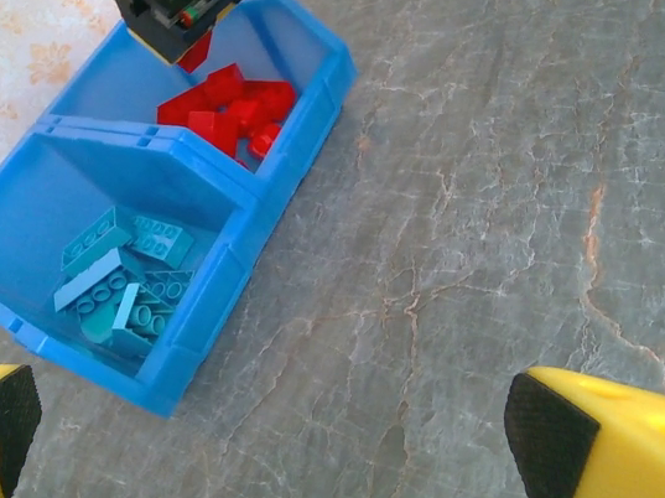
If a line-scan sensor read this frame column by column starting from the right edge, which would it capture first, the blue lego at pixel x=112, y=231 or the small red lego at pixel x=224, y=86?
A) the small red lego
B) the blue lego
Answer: A) the small red lego
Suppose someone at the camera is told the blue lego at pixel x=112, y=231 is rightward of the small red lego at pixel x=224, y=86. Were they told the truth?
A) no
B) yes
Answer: A) no
